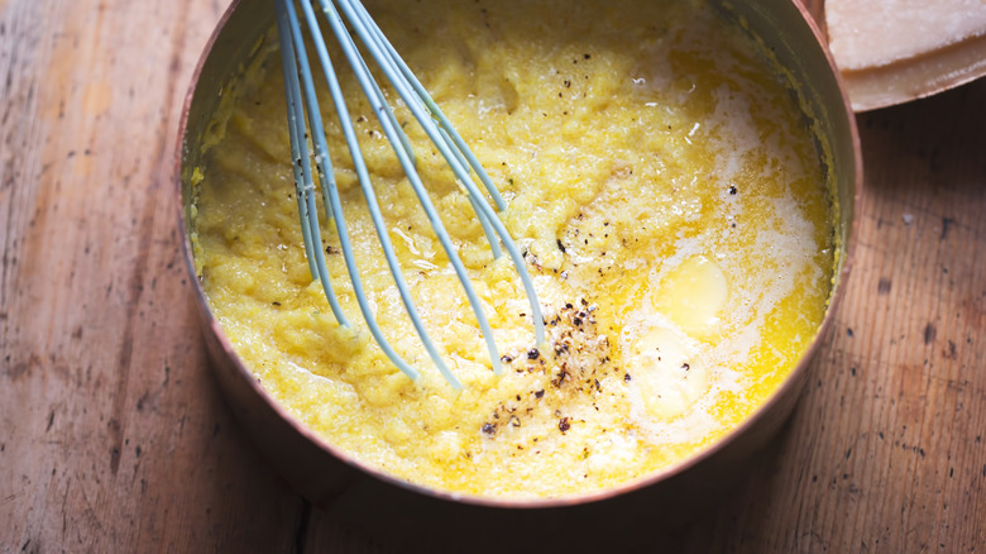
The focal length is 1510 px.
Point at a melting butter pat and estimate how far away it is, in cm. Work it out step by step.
Position in the image: (668, 371)
Edge pixels: (654, 325), (680, 414)
Size in pixels = √((680 − 654)² + (414 − 325)²) = 93 px
True size ≈ 2.6 cm
Depth = focal length × true size / size in pixels = 1510 × 2.6 / 93 = 42.2 cm
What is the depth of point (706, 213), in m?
0.44
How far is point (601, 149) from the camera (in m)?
0.45
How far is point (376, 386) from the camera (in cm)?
41.8
